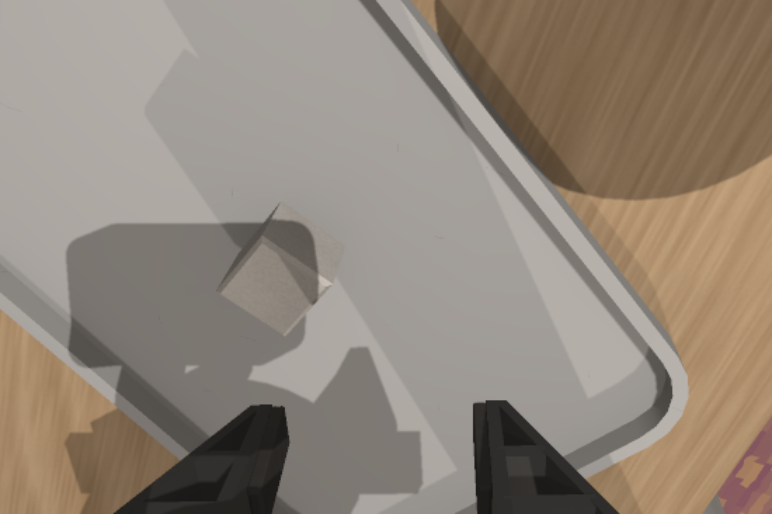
- the tray at <319, 99> relative to gripper (metres): 0.022 left, then 0.016 up, then 0.092 forward
- lateral move to align with the block at <282, 270> (metres): 0.030 left
- pixel <306, 245> L-R distance from jaws (metres): 0.026 left
